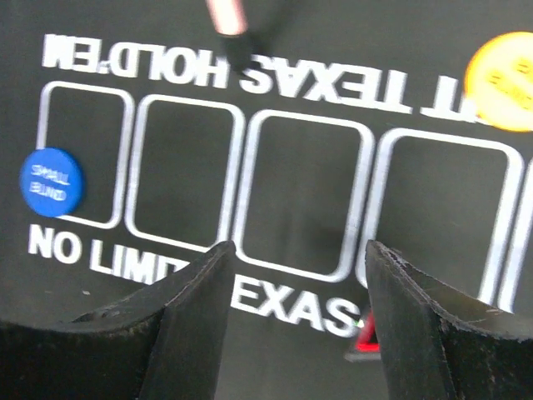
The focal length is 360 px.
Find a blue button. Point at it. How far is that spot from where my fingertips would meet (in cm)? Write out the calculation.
Where the fingertips would meet: pixel (296, 269), depth ≈ 14.8 cm
Blue button: pixel (51, 172), depth ≈ 25.0 cm
Forward = object depth - fingertip depth = 25.0 - 14.8 = 10.2 cm
Right of the fingertips ≈ -17.3 cm
Down from the fingertips ≈ -4.8 cm
Distance = √(forward² + right² + down²) = √(10.2² + (-17.3)² + (-4.8)²) = 20.6 cm
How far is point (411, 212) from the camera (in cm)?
20.3
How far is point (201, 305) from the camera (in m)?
0.099
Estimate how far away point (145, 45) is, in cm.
23.2
